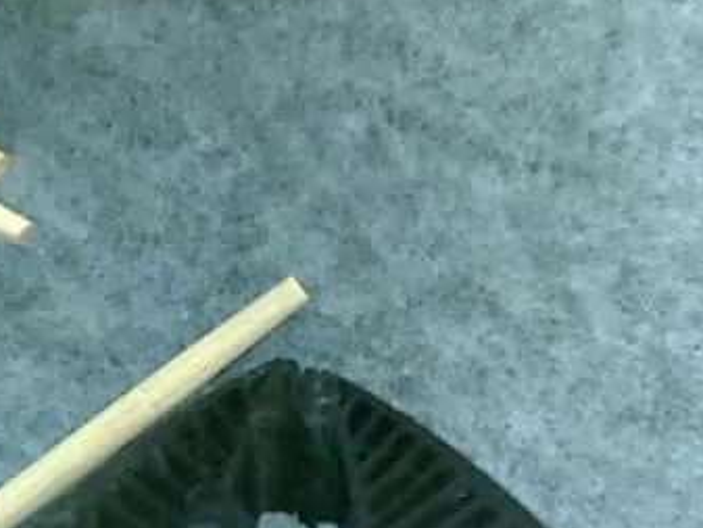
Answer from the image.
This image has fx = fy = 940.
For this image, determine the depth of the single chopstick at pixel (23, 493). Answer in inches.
About 5.2 in
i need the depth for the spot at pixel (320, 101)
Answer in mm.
About 146 mm
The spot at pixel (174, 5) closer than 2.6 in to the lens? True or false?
False
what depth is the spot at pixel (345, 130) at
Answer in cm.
About 14.5 cm
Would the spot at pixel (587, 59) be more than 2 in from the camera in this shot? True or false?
True
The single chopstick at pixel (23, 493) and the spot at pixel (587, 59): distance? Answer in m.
About 0.106 m
